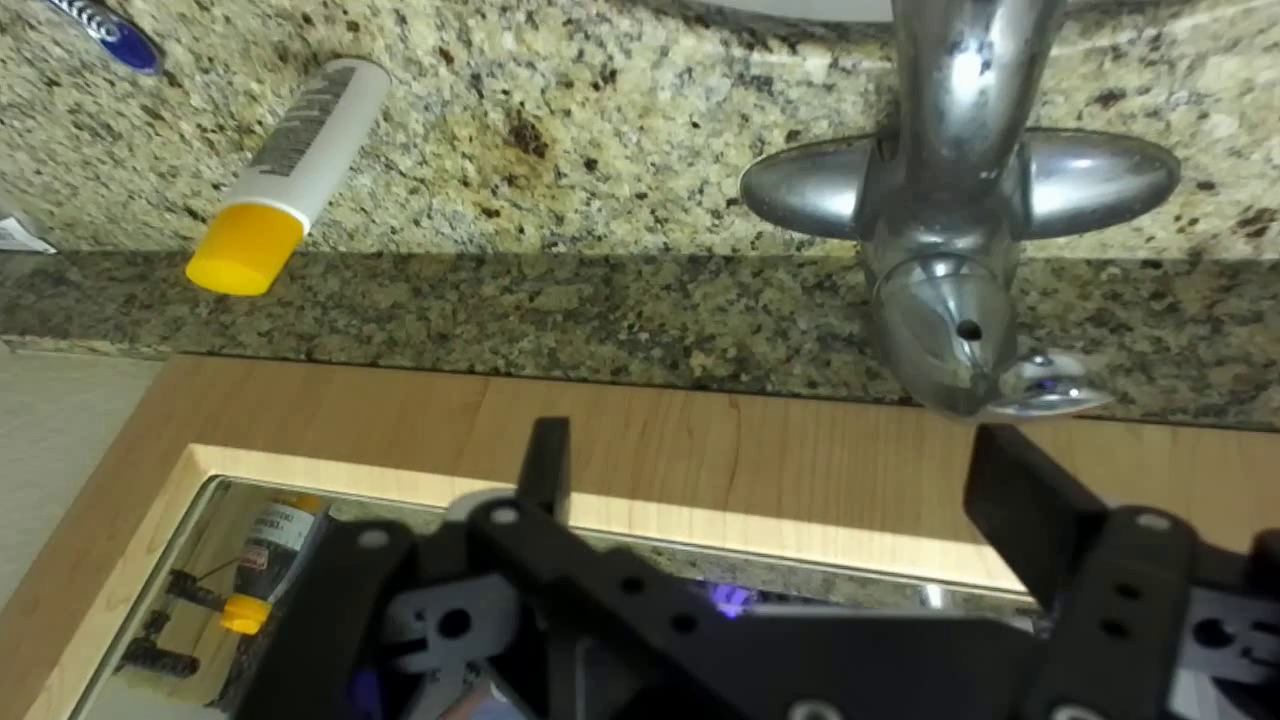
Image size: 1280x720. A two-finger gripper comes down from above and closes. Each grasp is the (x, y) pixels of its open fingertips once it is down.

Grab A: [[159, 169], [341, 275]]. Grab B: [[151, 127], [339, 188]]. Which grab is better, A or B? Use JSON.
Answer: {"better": "A", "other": "misses"}

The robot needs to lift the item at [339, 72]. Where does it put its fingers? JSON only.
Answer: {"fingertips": [[189, 204], [339, 233]]}

